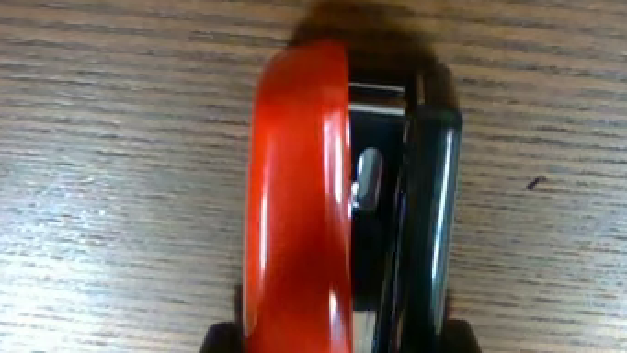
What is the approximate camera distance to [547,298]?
0.096m

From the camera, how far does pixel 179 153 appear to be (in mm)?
89

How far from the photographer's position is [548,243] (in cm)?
9.1

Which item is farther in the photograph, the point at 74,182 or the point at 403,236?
the point at 74,182

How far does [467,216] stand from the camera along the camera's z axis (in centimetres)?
8.9

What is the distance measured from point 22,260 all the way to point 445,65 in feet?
0.245

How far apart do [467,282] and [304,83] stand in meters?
0.048

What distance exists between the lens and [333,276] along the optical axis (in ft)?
0.218

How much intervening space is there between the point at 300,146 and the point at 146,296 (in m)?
0.052

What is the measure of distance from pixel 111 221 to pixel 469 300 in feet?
0.192

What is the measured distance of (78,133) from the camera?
0.292 feet

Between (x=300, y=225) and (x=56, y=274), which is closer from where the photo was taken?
(x=300, y=225)

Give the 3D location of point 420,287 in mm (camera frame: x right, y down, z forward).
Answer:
(13, 13, 72)

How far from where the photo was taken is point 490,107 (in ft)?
0.265

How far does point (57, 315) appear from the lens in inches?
4.17

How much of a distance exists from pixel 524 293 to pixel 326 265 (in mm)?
45

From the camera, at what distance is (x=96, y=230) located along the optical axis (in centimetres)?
9.7

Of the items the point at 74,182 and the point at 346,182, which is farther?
the point at 74,182

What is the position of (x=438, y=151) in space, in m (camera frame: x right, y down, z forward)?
(0.014, -0.003, 0.068)

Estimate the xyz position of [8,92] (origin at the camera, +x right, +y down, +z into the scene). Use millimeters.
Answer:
(-44, -12, 87)
